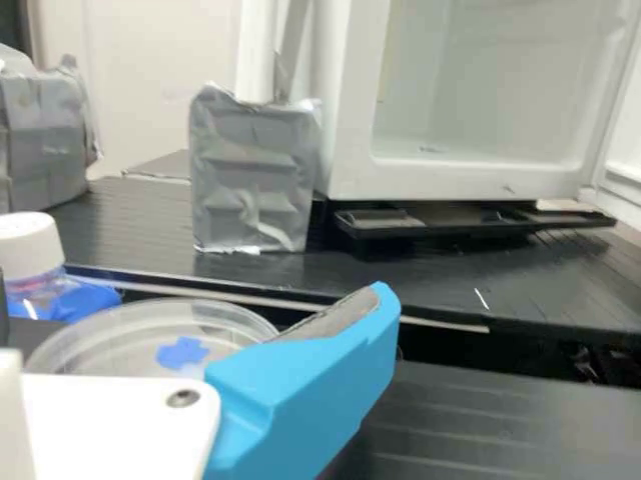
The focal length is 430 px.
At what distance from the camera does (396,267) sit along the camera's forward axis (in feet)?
1.12

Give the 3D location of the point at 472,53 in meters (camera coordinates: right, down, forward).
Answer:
(0.204, -0.259, 0.610)

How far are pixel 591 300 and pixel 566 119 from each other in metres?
0.26

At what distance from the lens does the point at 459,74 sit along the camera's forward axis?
633 millimetres

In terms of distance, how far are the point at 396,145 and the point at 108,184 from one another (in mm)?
330

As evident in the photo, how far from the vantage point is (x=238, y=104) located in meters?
0.31

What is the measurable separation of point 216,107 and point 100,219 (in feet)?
0.55

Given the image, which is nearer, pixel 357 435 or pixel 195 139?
pixel 357 435

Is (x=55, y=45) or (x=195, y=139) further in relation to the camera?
(x=55, y=45)

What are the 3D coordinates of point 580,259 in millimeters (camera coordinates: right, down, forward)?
(231, 18, 399)

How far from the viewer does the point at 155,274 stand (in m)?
0.30

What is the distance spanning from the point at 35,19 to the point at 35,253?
1089 mm

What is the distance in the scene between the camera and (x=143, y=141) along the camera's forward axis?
110.8 centimetres

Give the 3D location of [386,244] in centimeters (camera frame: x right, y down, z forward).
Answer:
(5.5, 0.4, 38.7)

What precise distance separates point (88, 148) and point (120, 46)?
0.73 metres

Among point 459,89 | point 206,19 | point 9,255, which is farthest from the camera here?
point 206,19

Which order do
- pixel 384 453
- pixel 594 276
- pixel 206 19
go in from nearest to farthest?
pixel 384 453 → pixel 594 276 → pixel 206 19

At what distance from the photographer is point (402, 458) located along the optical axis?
161mm

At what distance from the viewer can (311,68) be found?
0.37 metres

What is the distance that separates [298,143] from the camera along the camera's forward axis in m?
0.33

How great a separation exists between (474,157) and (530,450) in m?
0.34

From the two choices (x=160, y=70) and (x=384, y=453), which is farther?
(x=160, y=70)

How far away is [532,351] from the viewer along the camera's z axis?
293mm
